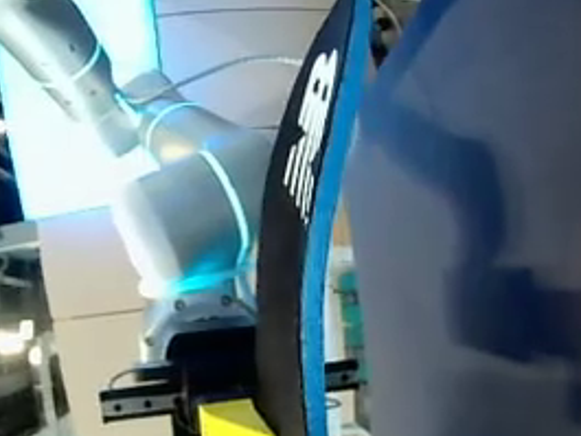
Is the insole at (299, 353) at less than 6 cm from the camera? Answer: no
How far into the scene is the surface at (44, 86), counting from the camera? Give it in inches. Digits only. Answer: 20.1
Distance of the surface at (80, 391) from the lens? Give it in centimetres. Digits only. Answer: 196.9
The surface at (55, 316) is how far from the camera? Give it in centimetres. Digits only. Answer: 195.9
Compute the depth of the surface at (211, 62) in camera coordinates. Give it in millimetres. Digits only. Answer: 2359
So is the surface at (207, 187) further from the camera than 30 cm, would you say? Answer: yes
